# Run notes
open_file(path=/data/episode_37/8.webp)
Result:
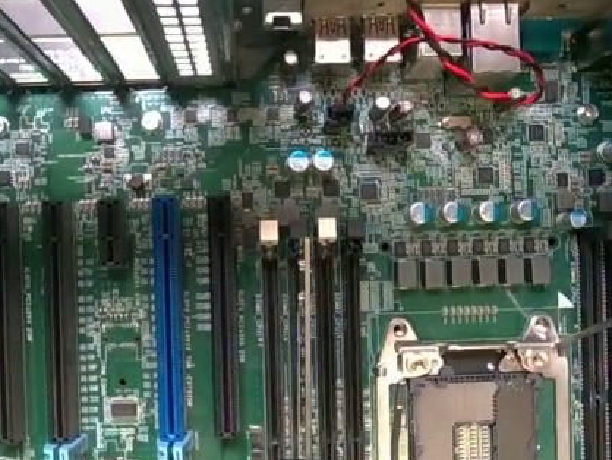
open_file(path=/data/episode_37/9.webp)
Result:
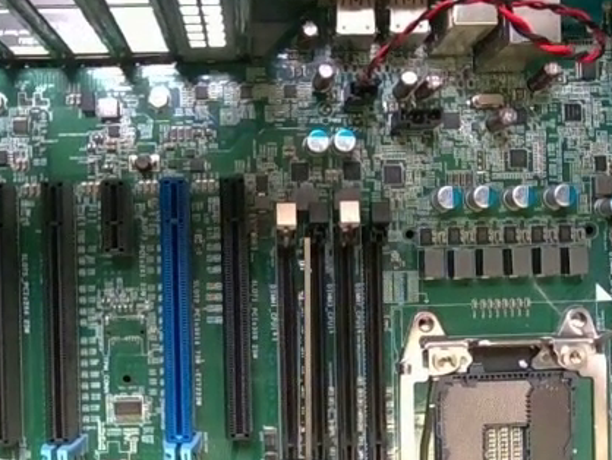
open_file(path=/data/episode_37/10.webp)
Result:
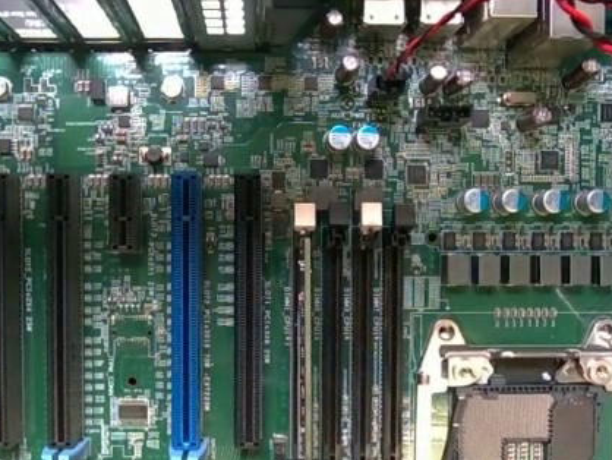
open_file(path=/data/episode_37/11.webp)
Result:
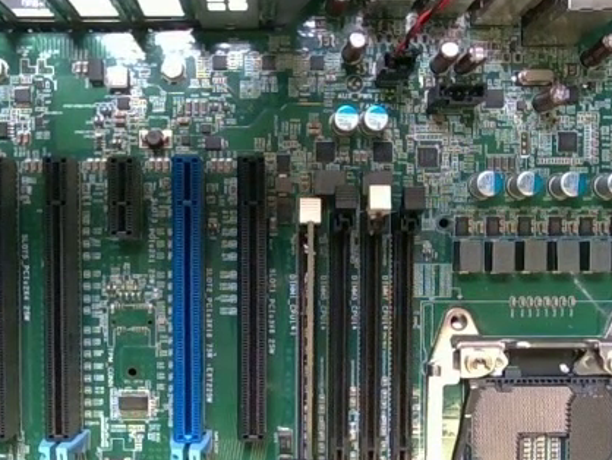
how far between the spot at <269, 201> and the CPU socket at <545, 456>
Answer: 12.5 cm.
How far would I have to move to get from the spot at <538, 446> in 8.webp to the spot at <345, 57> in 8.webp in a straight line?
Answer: 16.7 cm.
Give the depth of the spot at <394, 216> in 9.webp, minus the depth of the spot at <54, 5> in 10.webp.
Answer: 4.9 cm.
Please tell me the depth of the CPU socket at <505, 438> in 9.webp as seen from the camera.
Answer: 20.9 cm.
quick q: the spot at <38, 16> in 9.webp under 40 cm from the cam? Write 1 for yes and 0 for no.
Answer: 1
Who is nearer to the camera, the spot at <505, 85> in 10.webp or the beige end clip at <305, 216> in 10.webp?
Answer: The beige end clip at <305, 216> in 10.webp.
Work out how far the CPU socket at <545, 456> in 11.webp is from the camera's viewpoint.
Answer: 19.2 cm.
